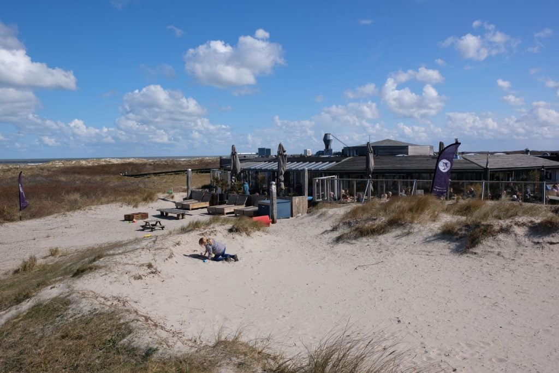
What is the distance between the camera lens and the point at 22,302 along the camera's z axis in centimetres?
827

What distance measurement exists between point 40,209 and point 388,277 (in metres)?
20.3

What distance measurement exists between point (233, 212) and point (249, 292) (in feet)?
39.8

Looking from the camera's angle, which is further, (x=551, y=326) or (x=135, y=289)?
(x=135, y=289)

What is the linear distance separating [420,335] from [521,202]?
871 centimetres

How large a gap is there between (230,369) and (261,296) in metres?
4.20

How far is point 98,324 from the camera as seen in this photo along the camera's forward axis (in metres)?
6.61

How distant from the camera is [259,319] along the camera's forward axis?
310 inches

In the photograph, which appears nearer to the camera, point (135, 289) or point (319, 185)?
point (135, 289)

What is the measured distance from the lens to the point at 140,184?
118 feet

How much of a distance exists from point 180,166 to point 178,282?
68212 millimetres

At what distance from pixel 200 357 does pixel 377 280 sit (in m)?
6.00

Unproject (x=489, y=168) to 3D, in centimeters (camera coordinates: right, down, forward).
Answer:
(1037, -89, 1995)

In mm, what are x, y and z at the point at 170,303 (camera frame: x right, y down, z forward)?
(-2240, 2402, 8266)

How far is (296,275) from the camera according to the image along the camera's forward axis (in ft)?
35.6

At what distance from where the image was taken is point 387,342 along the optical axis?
6891 mm

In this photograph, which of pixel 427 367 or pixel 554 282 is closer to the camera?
pixel 427 367

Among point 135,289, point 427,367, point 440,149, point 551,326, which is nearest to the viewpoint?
point 427,367

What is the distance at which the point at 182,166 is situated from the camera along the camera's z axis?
73.9 meters

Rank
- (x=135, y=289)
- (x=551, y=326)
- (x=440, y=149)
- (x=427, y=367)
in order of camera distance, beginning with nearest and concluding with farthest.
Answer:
1. (x=427, y=367)
2. (x=551, y=326)
3. (x=135, y=289)
4. (x=440, y=149)

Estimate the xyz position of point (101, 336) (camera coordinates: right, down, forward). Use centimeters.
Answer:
(-273, 230, 620)

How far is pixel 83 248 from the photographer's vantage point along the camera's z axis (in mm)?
14188

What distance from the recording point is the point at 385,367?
5.30m
